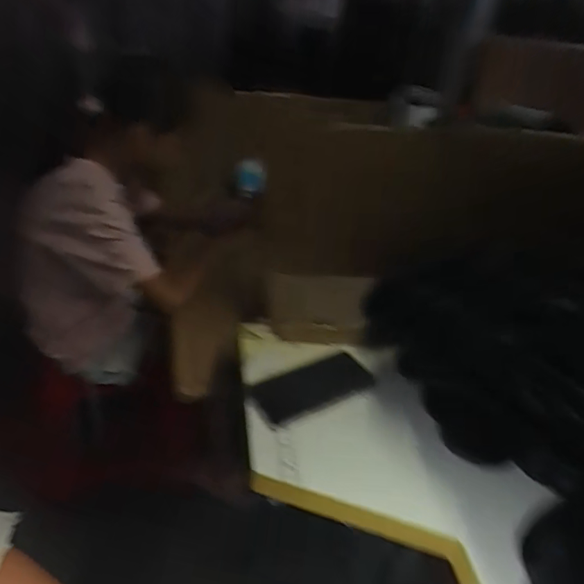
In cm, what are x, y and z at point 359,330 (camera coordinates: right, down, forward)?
(10.7, 6.1, 71.7)

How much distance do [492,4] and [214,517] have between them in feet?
4.92

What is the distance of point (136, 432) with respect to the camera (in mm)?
1028

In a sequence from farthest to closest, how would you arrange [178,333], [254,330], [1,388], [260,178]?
[260,178], [1,388], [178,333], [254,330]

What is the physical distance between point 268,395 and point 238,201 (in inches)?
27.39

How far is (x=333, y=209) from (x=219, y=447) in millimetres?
693

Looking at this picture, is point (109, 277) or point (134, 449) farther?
point (134, 449)

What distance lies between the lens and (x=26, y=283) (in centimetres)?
85.8

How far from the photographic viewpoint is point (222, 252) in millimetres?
920

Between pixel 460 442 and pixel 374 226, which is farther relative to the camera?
pixel 374 226

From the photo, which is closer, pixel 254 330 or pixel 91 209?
pixel 254 330

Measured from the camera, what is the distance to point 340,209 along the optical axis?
4.190 ft

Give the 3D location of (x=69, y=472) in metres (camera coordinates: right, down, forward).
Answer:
(-0.515, 0.418, 1.046)

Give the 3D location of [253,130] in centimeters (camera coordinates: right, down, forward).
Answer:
(-8.6, -36.1, 100.8)

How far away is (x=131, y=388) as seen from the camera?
3.181ft

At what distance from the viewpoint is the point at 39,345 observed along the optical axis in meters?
0.91

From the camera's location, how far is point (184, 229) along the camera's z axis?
3.222ft

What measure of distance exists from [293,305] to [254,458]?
360mm

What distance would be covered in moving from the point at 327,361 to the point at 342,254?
0.83 meters

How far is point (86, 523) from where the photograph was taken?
105.3 centimetres

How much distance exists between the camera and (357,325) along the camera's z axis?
0.72 m

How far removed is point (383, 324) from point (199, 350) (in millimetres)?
356

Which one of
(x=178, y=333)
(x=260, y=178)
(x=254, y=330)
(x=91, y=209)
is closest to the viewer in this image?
(x=254, y=330)
